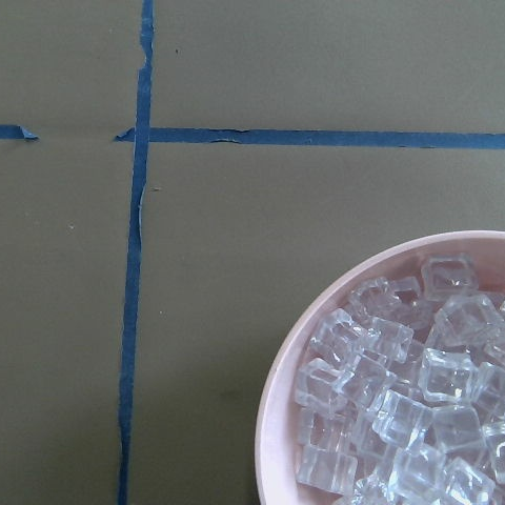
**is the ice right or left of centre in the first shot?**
Right

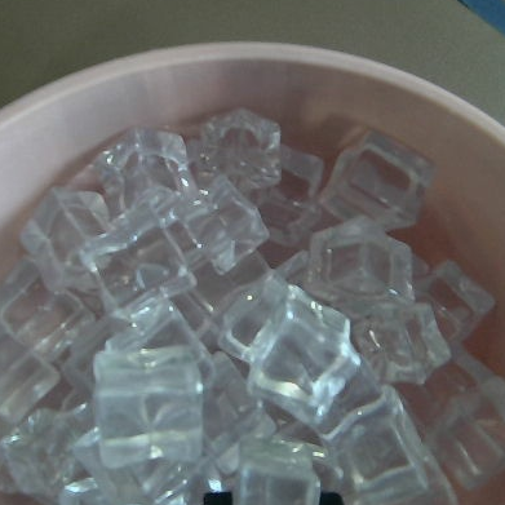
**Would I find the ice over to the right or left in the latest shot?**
Left

